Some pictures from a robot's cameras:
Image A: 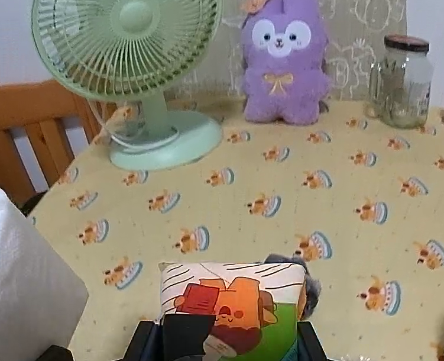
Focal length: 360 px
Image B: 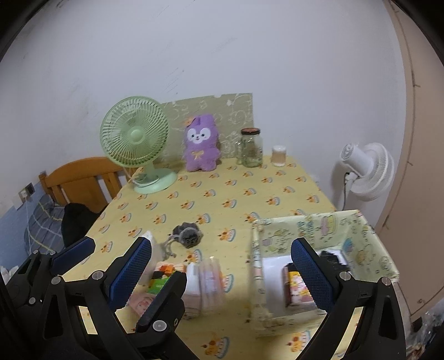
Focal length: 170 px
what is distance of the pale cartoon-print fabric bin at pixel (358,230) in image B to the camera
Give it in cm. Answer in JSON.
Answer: {"estimate_cm": 21.1}
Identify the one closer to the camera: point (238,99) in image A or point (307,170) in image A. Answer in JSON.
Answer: {"estimate": "point (307,170) in image A"}
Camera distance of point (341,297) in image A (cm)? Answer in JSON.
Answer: {"estimate_cm": 27.2}
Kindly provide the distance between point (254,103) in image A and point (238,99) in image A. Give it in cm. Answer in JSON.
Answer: {"estimate_cm": 10.0}
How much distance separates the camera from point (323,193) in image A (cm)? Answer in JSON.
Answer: {"estimate_cm": 39.7}
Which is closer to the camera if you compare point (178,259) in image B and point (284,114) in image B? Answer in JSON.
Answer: {"estimate": "point (178,259) in image B"}
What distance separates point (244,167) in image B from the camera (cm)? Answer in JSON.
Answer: {"estimate_cm": 63.8}
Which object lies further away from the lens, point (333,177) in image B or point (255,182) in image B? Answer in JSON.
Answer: {"estimate": "point (333,177) in image B"}
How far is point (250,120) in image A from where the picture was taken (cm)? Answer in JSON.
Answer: {"estimate_cm": 58.3}
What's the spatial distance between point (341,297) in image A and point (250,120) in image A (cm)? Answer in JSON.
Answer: {"estimate_cm": 36.7}
